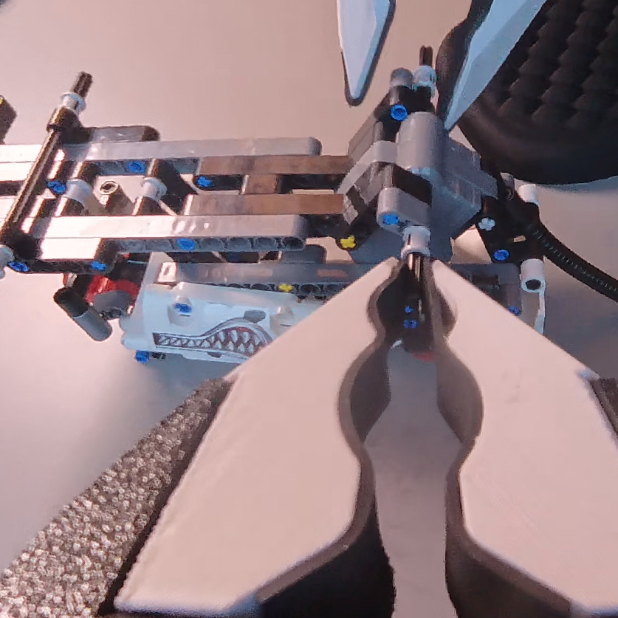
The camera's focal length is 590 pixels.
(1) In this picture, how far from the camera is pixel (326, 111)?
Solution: approx. 31.5 centimetres
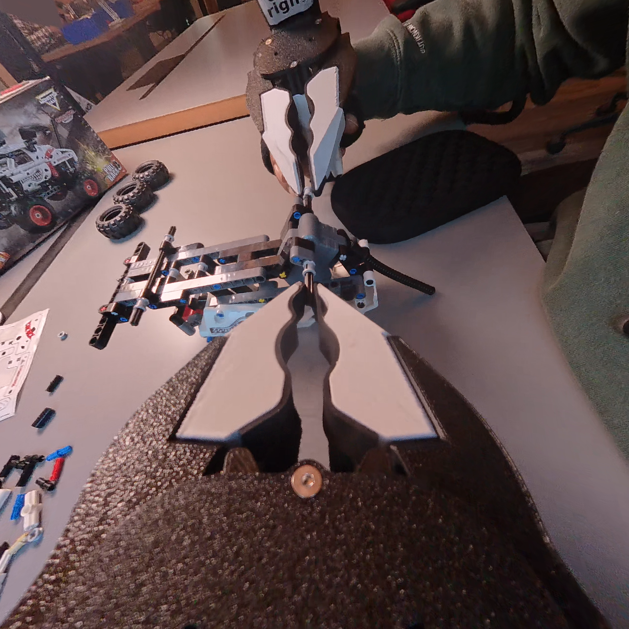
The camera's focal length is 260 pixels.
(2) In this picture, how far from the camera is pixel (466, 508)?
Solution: approx. 4.9 centimetres
